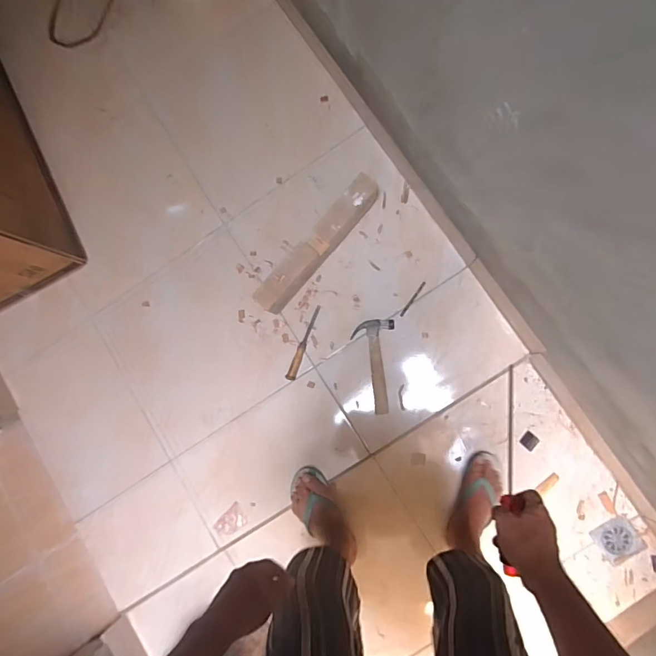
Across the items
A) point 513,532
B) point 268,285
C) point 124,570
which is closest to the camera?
point 513,532

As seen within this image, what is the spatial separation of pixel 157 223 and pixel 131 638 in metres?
1.191

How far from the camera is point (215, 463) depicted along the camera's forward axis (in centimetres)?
123.0

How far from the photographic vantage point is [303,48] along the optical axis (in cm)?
127.6

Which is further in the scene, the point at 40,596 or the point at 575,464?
the point at 40,596

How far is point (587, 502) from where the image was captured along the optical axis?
114.3 cm

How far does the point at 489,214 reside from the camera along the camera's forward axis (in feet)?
2.914

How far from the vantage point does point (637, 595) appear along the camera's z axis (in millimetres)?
1110

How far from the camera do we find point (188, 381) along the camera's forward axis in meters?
1.262

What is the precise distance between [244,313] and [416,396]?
0.531 meters

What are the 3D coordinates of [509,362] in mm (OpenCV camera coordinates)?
(475, 90, 1147)

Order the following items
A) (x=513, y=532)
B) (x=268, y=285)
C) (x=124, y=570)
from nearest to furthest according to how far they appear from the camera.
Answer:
(x=513, y=532), (x=268, y=285), (x=124, y=570)

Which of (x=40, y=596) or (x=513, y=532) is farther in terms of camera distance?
(x=40, y=596)

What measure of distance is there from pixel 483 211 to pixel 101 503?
1302mm

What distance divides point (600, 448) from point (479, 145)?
85.0cm

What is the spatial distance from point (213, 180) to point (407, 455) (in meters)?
0.967

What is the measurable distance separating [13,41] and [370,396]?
160.7 centimetres

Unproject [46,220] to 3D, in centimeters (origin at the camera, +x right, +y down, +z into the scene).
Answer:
(-78.5, -29.9, 122.1)

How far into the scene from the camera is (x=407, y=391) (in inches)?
46.55

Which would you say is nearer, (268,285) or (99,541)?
(268,285)

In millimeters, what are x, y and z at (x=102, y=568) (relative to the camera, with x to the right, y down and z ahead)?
(-650, 695, 1263)

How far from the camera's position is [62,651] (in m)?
1.271

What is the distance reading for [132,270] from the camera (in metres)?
1.305
